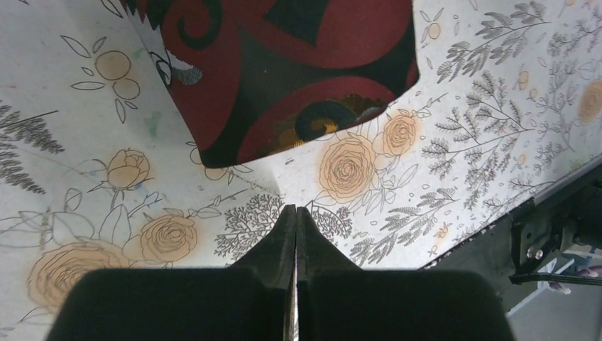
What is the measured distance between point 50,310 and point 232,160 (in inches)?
4.74

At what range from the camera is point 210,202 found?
0.156m

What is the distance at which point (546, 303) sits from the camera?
34.1 cm

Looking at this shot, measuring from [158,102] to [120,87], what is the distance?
1.5cm

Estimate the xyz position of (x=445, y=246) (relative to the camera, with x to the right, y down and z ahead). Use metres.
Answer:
(0.115, 0.058, 0.245)

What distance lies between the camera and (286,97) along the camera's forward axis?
0.090 metres

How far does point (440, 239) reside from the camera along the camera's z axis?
0.240 meters

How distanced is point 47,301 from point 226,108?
12.9 cm

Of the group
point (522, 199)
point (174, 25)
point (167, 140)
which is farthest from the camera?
point (522, 199)

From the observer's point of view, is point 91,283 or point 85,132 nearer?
point 91,283

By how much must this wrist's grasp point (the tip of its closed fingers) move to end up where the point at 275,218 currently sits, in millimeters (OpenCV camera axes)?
(-13, 7, 25)

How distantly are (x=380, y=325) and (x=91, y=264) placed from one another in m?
0.155

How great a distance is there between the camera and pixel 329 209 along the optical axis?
188 mm

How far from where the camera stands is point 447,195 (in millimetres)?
229

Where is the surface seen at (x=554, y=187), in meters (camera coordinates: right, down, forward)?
(0.242, 0.014, 0.290)

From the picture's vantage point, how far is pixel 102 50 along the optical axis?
0.395 ft

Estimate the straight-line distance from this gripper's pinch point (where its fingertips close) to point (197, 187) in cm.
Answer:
5.1

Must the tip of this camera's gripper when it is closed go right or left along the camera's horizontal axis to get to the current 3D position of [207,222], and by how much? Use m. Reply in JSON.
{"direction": "left", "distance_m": 0.047}

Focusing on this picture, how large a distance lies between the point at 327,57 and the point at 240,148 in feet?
0.127

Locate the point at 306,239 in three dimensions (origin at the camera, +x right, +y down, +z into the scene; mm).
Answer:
(1, 21, 101)

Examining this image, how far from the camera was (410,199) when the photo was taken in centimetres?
21.5

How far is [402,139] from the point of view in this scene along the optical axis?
19.6 centimetres

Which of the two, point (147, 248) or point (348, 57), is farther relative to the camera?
point (147, 248)

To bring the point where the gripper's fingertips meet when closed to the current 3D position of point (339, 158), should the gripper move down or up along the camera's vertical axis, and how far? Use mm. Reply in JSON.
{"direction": "up", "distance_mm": 28}

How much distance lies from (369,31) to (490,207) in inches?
8.93

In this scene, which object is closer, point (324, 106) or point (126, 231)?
point (324, 106)

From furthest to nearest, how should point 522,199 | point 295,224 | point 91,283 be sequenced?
point 522,199 → point 295,224 → point 91,283
